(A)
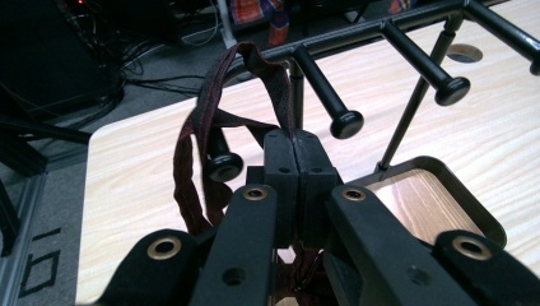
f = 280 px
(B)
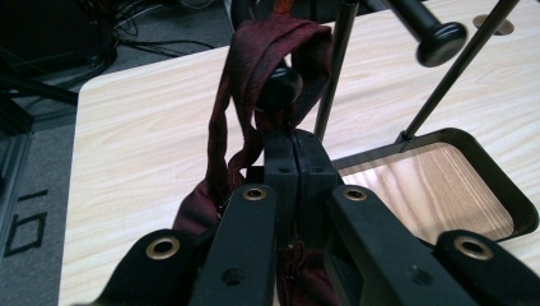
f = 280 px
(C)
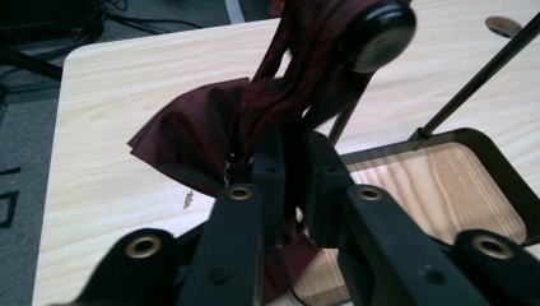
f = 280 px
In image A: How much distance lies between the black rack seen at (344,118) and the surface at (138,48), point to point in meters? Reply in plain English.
In the real scene, the black rack seen at (344,118) and the surface at (138,48) are separated by 1.847 m, point to point.
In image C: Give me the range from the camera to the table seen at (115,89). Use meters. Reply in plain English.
The range from the camera to the table seen at (115,89) is 0.284 m.
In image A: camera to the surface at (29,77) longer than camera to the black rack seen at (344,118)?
Yes
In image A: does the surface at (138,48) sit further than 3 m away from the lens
No
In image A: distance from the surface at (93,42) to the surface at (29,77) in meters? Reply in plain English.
The segment joining the surface at (93,42) and the surface at (29,77) has a length of 0.421 m.
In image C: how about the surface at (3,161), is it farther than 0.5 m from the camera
Yes
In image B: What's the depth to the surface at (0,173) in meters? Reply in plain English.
The z-distance from the camera to the surface at (0,173) is 1.004 m.
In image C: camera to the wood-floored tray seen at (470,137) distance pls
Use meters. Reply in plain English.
The wood-floored tray seen at (470,137) appears at a camera distance of 0.242 m.
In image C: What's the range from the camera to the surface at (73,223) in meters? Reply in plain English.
Looking through the camera, the surface at (73,223) is about 0.214 m away.
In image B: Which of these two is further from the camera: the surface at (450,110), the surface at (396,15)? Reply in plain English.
Ranking the surface at (450,110) and the surface at (396,15) by depth, the farther comes out as the surface at (450,110).
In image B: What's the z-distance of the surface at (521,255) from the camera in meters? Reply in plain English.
The surface at (521,255) lies at roughly 0.216 m from the camera.
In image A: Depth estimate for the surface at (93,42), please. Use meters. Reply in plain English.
The surface at (93,42) appears at a camera distance of 1.463 m.
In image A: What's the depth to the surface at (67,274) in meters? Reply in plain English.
The camera depth at the surface at (67,274) is 0.898 m.
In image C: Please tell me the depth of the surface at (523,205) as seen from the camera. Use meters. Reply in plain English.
The z-distance from the camera to the surface at (523,205) is 0.216 m.
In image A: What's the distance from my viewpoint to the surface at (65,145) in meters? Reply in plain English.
Looking through the camera, the surface at (65,145) is about 1.248 m away.
